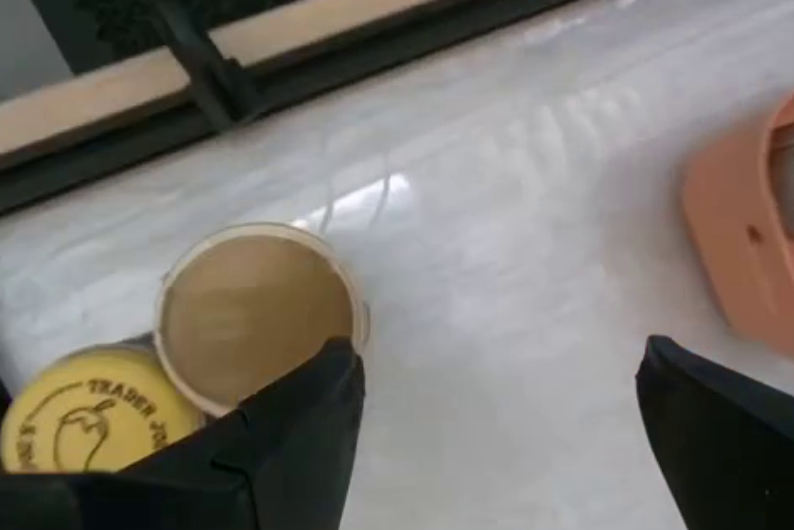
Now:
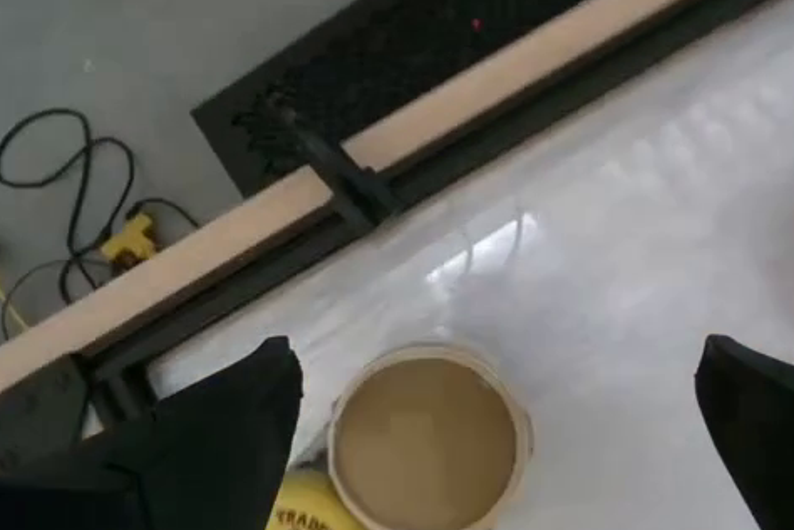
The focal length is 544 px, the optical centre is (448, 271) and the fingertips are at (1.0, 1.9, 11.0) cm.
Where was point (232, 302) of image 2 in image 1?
[56, 184]
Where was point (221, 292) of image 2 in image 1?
[45, 170]
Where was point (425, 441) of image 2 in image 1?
[258, 321]
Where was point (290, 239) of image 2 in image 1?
[135, 122]
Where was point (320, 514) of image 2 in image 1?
[140, 386]
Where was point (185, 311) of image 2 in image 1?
[0, 182]
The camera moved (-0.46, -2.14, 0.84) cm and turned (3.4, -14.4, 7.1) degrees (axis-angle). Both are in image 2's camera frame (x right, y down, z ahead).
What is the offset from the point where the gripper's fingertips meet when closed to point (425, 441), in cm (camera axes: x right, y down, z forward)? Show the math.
Match in image 1: (258, 321)
Lens distortion: small
With the camera's turn undone = (258, 321) rotated by (-3.4, 14.4, -7.1) degrees = (410, 364)
Shift in y = 364 − 441 = -77 px
Pixels from centre = 364 − 271 = 93 px
Depth = (focal length × move down − pixels from centre × move ahead) / shift = (544 × (-2.14) − 93 × 0.84) / (-77) = (-1164.16 − 78.12) / (-77) = -1242.28 / (-77) = 16.1 cm
Right of the camera = (x − centre x) × depth / focal length = (425 − 448) × 16.1 / 544 = -0.7 cm
Down from the camera = (y − centre y) × depth / focal length = (441 − 271) × 16.1 / 544 = 5.0 cm
Offset = (right, down, depth) − fingertips = (-0.7, 5.0, 16.1) − (1.0, 1.9, 11.0) = (-1.7, 3.1, 5.1) cm
Between the fingers? no
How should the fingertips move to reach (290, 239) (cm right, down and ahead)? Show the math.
Match in image 1: (135, 122)
Lens distortion: small
With the camera's turn undone = (135, 122) rotated by (-3.4, 14.4, -7.1) degrees = (287, 197)
Shift in y = 197 − 239 = -42 px
Pixels from centre = 197 − 271 = -74 px
Depth = (focal length × move down − pixels from centre × move ahead) / shift = (544 × (-2.14) − (-74) × 0.84) / (-42) = (-1164.16 − (-62.16)) / (-42) = -1102 / (-42) = 26.2 cm
Right of the camera = (x − centre x) × depth / focal length = (290 − 448) × 26.2 / 544 = -7.6 cm
Down from the camera = (y − centre y) × depth / focal length = (239 − 271) × 26.2 / 544 = -1.5 cm
Offset = (right, down, depth) − fingertips = (-7.6, -1.5, 26.2) − (1.0, 1.9, 11.0) = (-8.6, -3.4, 15.2) cm
Between the fingers? no
